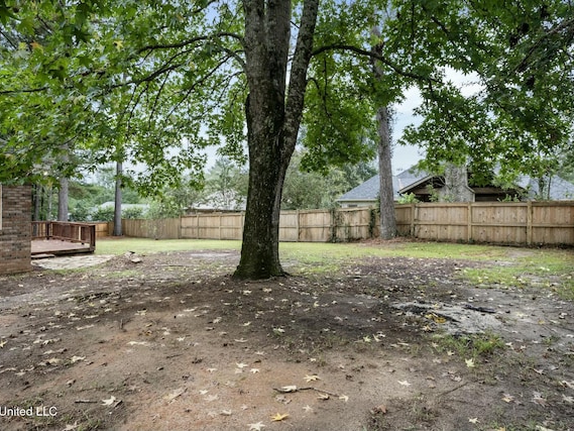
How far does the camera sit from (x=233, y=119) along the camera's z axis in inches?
399

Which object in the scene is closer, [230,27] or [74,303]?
[74,303]

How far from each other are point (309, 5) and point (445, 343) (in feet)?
19.9

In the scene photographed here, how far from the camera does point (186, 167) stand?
9590mm

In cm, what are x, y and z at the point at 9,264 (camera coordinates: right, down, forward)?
(-693, 123, 919)

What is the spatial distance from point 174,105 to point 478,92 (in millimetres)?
7387

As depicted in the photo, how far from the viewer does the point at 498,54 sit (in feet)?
22.2

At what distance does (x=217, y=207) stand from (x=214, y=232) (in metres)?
8.58

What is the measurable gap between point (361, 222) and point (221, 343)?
14715mm

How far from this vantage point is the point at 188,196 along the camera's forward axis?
96.6ft

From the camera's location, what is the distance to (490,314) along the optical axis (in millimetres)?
4821

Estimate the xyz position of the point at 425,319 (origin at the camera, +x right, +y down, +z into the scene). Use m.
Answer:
(1.75, 1.31, 4.58)

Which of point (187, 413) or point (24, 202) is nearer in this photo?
point (187, 413)

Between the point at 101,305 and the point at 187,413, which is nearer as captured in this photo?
the point at 187,413

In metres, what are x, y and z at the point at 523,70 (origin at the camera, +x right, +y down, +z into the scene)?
(3.35, -2.06, 5.12)

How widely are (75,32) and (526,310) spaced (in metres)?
6.01

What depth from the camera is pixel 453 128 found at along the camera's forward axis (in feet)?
24.9

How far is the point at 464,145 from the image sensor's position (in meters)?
7.93

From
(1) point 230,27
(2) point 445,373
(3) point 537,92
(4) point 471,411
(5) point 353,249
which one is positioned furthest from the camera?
(5) point 353,249

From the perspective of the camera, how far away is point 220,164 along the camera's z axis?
36.2 meters

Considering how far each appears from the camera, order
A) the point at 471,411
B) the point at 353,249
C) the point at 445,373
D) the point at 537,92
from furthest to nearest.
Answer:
the point at 353,249, the point at 537,92, the point at 445,373, the point at 471,411

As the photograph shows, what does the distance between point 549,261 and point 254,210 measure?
8.09m

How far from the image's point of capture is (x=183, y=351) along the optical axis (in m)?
3.62
